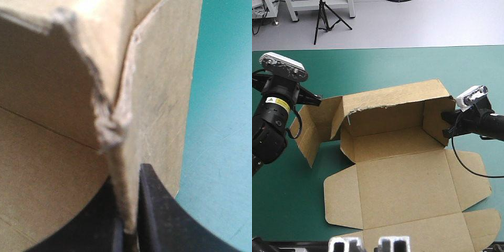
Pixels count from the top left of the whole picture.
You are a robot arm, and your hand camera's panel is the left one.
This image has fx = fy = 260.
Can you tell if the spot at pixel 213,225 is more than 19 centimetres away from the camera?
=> yes
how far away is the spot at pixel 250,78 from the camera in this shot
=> I'd say 32.4 centimetres.
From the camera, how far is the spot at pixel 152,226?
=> Roughly 7.3 centimetres from the viewpoint.
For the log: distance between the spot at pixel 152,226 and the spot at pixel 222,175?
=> Estimated: 21.6 centimetres.
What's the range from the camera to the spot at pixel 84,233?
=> The spot at pixel 84,233 sits about 6.8 centimetres away.
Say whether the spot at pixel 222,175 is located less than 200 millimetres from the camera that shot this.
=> no
